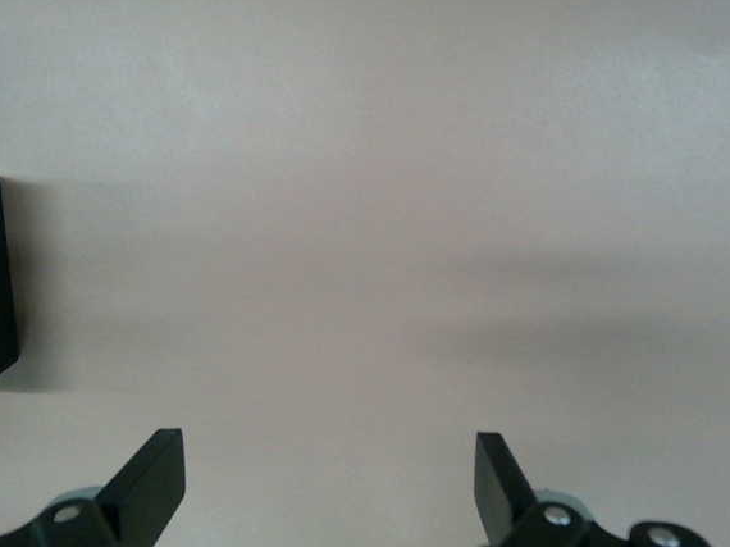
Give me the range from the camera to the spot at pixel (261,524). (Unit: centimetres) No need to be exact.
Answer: 63 cm or so.
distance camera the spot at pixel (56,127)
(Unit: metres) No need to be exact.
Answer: I'd estimate 0.52 m.
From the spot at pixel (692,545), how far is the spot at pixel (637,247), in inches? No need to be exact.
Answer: Estimated: 20 in.
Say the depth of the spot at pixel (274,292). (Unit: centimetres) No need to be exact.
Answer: It's roughly 56 cm from the lens.
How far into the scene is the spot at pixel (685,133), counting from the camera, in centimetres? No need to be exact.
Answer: I'd say 51 cm.
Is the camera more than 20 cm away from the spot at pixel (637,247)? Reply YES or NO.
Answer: YES
